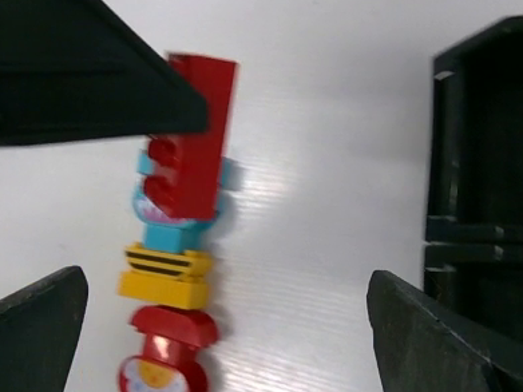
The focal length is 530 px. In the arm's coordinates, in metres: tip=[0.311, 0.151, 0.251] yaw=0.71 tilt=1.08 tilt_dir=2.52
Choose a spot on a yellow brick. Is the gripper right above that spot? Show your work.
Yellow brick: pixel (163, 273)
Spot straight below the gripper: (378, 291)
Error right in the picture ≈ -0.153 m
Error up in the picture ≈ 0.014 m
Picture right, in the arm's axes = (cos(yaw), sin(yaw)) = (cos(0.71), sin(0.71)) = (0.758, 0.652)
Picture up, in the arm's axes = (-sin(yaw), cos(yaw)) = (-0.652, 0.758)
Move = error right * picture right + error up * picture up = -0.153 * (0.758, 0.652) + 0.014 * (-0.652, 0.758) = (-0.125, -0.089) m
New position = tip + move = (0.311, 0.151) + (-0.125, -0.089) = (0.186, 0.062) m
Length of the move = sqrt((-0.125)^2 + (-0.089)^2) = 0.153 m
Lined up (within 0.02 m)? 0.153 >= 0.02, so no
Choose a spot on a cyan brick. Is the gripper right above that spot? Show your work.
Cyan brick: pixel (171, 235)
Spot straight below the gripper: (378, 291)
Error right in the picture ≈ -0.145 m
Error up in the picture ≈ 0.042 m
Picture right, in the arm's axes = (cos(yaw), sin(yaw)) = (cos(0.71), sin(0.71)) = (0.758, 0.652)
Picture up, in the arm's axes = (-sin(yaw), cos(yaw)) = (-0.652, 0.758)
Move = error right * picture right + error up * picture up = -0.145 * (0.758, 0.652) + 0.042 * (-0.652, 0.758) = (-0.137, -0.063) m
New position = tip + move = (0.311, 0.151) + (-0.137, -0.063) = (0.174, 0.088) m
Length of the move = sqrt((-0.137)^2 + (-0.063)^2) = 0.151 m
Lined up (within 0.02 m)? 0.151 >= 0.02, so no
